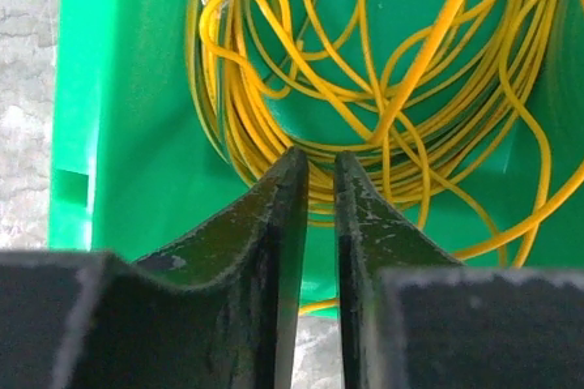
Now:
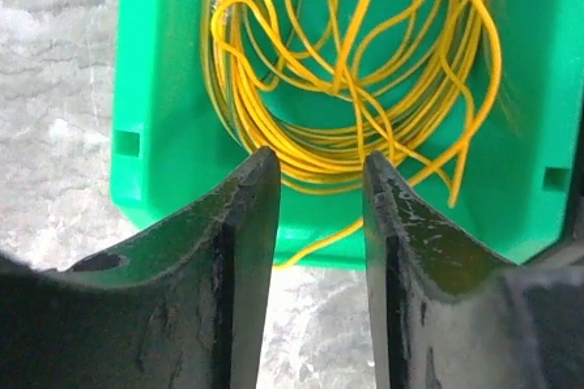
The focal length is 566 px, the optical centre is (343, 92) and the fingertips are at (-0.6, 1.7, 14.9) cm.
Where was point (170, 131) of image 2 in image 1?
[143, 141]
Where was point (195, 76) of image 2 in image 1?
[177, 78]
